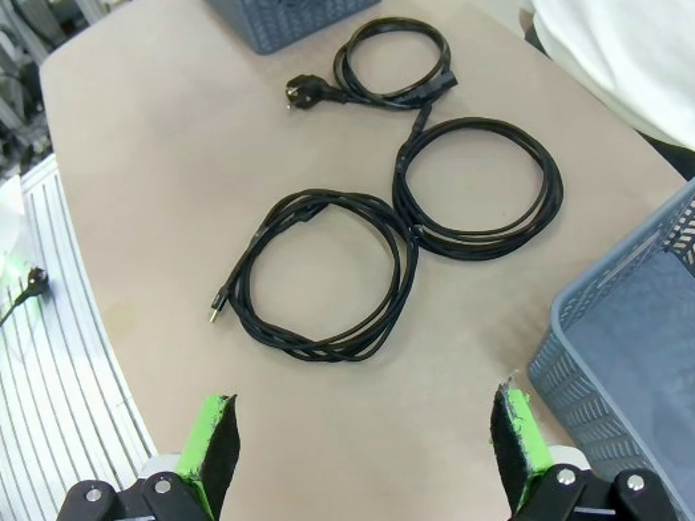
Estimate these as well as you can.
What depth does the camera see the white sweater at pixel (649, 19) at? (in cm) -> 37.1 centimetres
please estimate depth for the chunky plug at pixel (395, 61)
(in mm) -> 554 millimetres
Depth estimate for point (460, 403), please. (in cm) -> 37.4 centimetres
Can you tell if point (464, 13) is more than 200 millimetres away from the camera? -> Yes
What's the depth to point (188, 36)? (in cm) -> 64.0 centimetres
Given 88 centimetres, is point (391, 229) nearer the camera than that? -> Yes
